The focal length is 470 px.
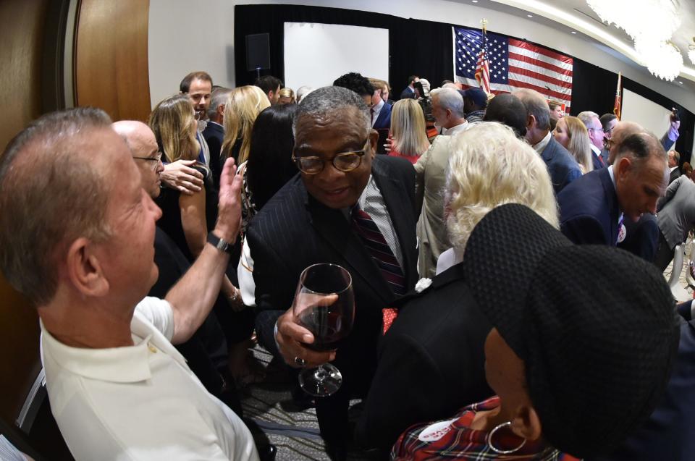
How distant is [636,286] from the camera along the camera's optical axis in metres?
0.60

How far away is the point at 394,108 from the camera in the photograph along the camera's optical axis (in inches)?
155

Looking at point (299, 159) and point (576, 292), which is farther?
point (299, 159)

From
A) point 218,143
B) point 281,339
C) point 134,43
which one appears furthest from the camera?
point 218,143

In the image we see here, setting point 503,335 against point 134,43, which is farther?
point 134,43

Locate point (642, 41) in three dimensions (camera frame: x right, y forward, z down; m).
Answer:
(4.86, 7.75, -3.11)

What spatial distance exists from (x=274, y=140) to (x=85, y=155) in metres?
1.76

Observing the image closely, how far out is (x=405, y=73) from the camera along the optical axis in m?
11.5

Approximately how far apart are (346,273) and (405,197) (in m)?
0.88

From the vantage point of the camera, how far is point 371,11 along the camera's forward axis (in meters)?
10.8

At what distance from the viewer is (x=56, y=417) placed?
877 millimetres

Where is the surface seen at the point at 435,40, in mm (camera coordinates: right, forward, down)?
(2184, 11672, -4728)

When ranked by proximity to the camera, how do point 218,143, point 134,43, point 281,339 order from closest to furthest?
point 281,339
point 134,43
point 218,143

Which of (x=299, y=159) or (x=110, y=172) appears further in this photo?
(x=299, y=159)

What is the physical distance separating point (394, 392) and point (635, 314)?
685 millimetres

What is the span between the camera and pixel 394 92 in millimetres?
11531

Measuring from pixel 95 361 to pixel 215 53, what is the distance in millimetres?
8593

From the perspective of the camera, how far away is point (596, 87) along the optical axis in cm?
1582

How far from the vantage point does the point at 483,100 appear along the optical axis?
4.96m

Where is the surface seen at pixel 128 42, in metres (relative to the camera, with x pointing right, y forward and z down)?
(-1.26, 2.71, -1.09)

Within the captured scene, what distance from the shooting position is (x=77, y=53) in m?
2.18

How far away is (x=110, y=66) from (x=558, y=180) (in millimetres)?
2967

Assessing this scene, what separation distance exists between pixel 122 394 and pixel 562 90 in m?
16.2
